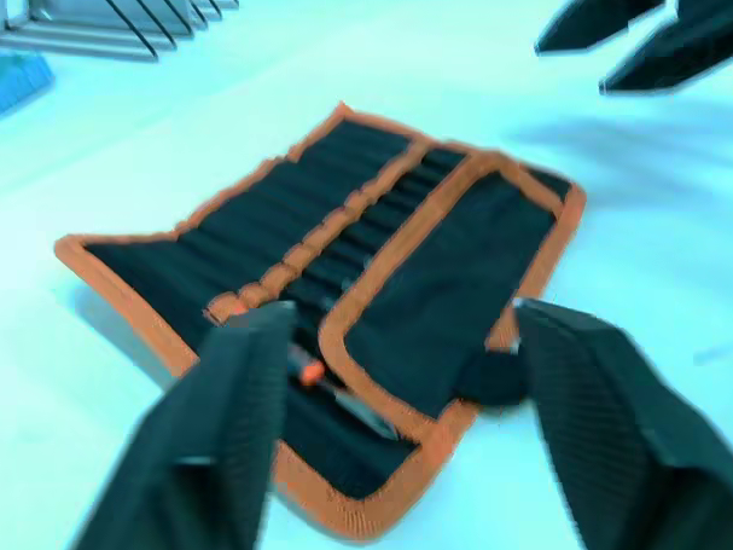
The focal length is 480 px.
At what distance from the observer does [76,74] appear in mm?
375

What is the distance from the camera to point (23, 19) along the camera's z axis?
47.0cm

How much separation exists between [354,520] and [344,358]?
0.185ft

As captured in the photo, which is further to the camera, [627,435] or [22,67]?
[22,67]

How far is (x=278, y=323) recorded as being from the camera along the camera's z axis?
0.086m

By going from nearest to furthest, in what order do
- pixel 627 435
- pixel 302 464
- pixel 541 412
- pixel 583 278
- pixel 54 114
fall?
1. pixel 627 435
2. pixel 541 412
3. pixel 302 464
4. pixel 583 278
5. pixel 54 114

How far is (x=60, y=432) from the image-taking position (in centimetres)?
15.6

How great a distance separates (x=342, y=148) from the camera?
278 mm

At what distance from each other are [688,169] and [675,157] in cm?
1.1

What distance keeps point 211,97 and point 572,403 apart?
33.1 cm

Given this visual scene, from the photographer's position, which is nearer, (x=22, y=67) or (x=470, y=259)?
(x=470, y=259)

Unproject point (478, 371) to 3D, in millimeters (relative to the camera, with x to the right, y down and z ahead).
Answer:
(41, 35, 175)

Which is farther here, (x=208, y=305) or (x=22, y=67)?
(x=22, y=67)

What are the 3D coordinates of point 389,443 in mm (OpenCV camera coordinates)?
(7, 56, 159)

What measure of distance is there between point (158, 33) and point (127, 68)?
73 mm

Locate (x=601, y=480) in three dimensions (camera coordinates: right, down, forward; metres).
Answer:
(0.033, 0.029, 0.066)

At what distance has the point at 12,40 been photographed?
1.451 ft

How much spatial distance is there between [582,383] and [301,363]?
0.122 m

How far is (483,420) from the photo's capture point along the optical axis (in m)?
0.160

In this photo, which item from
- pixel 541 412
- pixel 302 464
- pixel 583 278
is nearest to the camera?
pixel 541 412

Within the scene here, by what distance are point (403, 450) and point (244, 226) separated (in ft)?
0.431

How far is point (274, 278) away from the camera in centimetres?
20.7

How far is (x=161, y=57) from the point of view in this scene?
393mm
